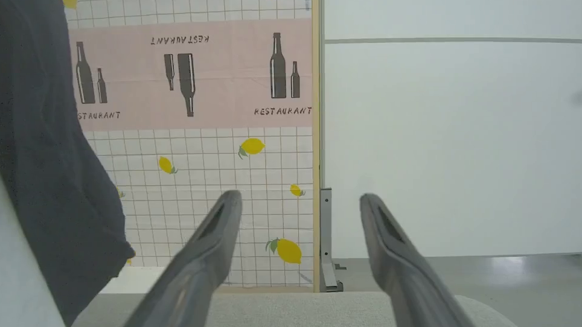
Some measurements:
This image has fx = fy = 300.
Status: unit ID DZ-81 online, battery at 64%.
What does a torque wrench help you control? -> It helps you control how tightly a bolt or nut is turned.
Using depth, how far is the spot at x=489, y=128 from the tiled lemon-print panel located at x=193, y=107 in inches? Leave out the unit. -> 39.5
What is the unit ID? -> The unit ID is DZ-81.
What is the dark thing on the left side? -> A piece of dark cloth
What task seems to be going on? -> Unclear; the gripper is open and empty
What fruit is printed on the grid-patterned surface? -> Yellow lemons
